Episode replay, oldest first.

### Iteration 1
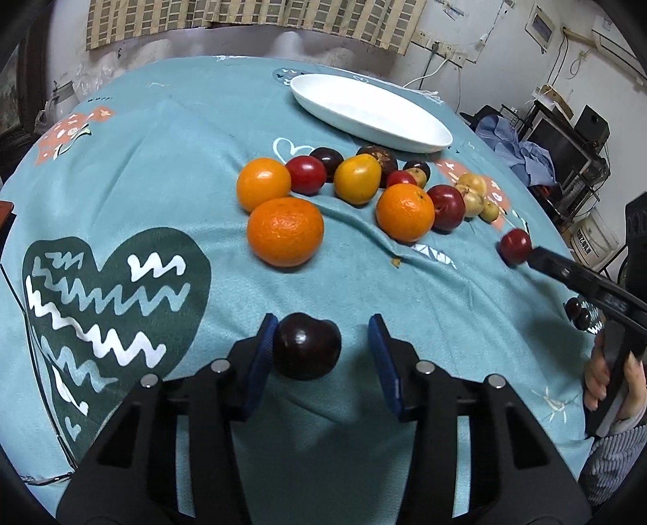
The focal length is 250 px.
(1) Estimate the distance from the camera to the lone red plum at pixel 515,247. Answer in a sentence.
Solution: I'd say 19.7 cm.
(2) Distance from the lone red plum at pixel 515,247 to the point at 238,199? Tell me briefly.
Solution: approx 25.7 cm

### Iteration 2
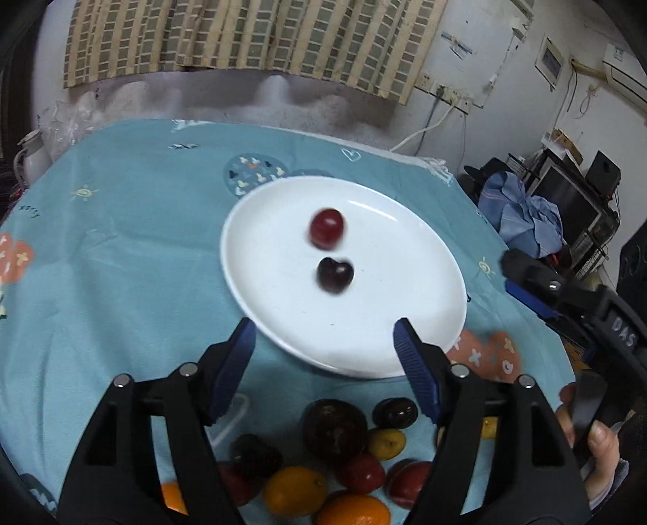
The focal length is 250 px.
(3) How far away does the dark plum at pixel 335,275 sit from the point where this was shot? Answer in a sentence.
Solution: The depth is 21.6 cm.
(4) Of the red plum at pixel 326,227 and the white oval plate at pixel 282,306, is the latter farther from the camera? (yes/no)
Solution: No.
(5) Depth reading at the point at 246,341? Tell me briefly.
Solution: 9.8 cm.
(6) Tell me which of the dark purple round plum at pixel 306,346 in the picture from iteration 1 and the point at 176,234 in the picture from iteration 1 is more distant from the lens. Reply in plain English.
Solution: The point at 176,234 in the picture from iteration 1, I'd say.
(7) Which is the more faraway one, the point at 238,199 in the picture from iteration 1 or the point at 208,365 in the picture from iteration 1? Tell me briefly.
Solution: Farther: the point at 238,199 in the picture from iteration 1

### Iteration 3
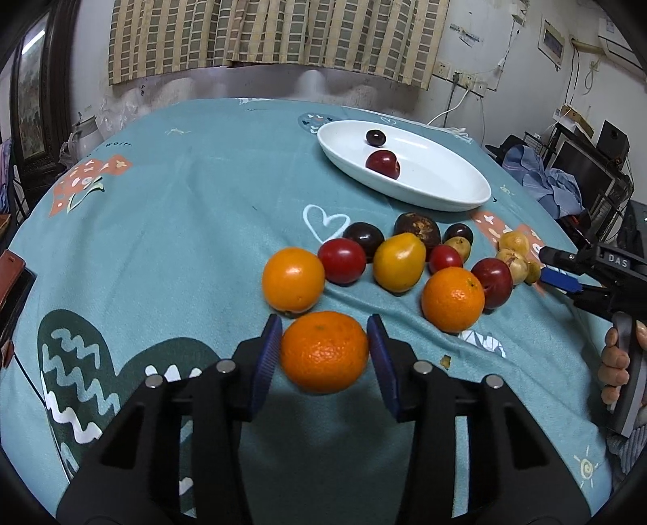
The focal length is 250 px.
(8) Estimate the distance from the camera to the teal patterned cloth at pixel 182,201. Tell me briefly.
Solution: Looks like 20.0 cm.
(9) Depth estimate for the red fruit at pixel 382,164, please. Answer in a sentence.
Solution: I'd estimate 24.9 cm.
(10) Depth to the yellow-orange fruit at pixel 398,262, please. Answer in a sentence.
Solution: It's roughly 15.7 cm from the lens.

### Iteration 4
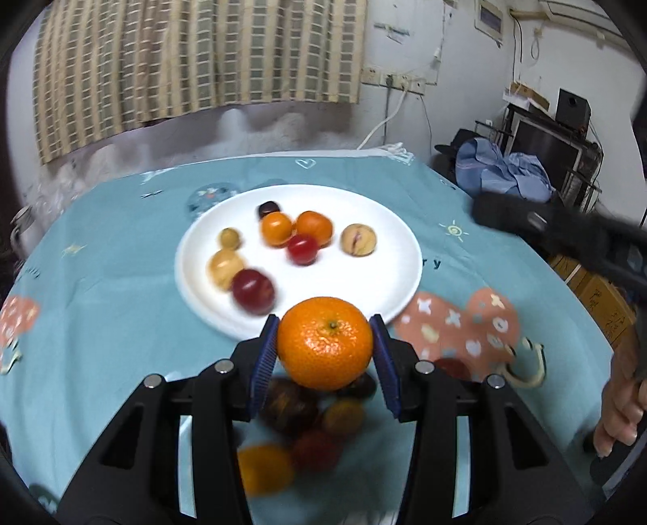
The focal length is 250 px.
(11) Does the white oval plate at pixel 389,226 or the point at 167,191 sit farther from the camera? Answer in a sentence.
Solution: My answer is the point at 167,191.
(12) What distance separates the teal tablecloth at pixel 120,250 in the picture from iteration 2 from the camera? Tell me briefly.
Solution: About 18.5 cm.
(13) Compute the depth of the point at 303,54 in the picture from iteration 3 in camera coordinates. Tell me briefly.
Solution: Somewhere near 71.5 cm.
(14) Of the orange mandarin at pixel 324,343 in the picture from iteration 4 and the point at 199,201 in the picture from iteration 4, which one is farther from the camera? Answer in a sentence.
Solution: My answer is the point at 199,201 in the picture from iteration 4.
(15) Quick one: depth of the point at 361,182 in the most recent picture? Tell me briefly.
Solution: Somewhere near 43.5 cm.
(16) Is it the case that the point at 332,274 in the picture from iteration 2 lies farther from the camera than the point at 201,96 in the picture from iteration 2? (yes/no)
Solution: No.
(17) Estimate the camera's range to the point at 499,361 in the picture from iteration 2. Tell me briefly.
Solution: 21.5 cm or so.
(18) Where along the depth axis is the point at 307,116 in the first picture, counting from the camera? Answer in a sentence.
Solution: It's about 28.1 cm away.
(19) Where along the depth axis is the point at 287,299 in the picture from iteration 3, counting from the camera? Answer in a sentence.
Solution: I'd say 13.3 cm.
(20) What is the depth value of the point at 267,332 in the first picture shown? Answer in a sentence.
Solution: That's 9.6 cm.
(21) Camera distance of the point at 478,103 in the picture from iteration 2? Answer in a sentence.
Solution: It's 86.9 cm away.
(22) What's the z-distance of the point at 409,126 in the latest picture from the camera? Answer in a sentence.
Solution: The camera is 105.1 cm from the point at 409,126 in the latest picture.
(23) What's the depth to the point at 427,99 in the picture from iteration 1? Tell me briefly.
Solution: Somewhere near 55.0 cm.
